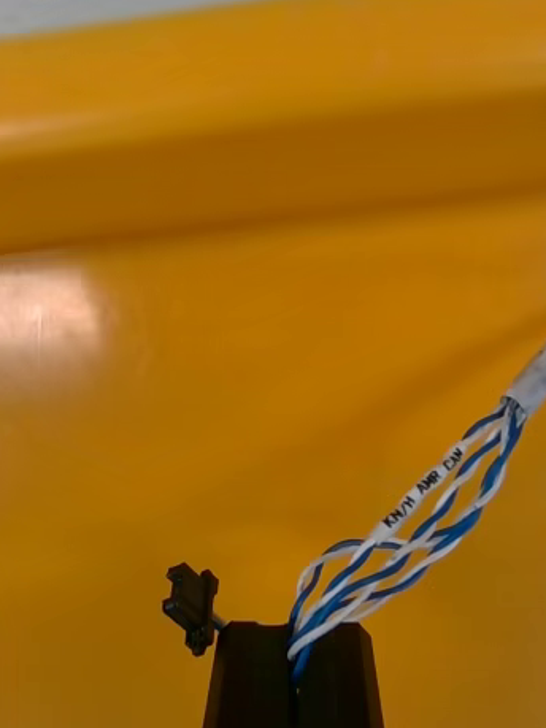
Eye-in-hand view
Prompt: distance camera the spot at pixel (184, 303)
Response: 14.8 cm

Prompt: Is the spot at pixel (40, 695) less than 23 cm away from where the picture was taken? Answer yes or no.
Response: yes

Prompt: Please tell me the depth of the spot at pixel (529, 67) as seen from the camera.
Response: 7.5 cm

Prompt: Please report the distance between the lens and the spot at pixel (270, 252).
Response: 14.5 cm

